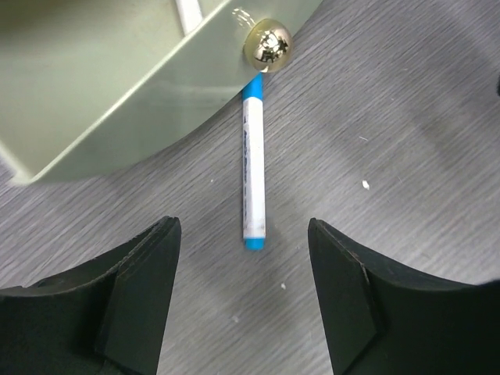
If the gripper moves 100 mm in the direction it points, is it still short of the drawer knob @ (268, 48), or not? no
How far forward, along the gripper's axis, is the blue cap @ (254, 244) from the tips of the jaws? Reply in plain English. About 9 mm, forward only.
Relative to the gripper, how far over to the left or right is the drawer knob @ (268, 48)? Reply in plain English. For the drawer knob @ (268, 48): 12 mm right.
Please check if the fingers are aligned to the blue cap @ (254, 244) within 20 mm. no
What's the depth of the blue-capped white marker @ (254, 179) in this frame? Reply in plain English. The blue-capped white marker @ (254, 179) sits about 186 mm away.
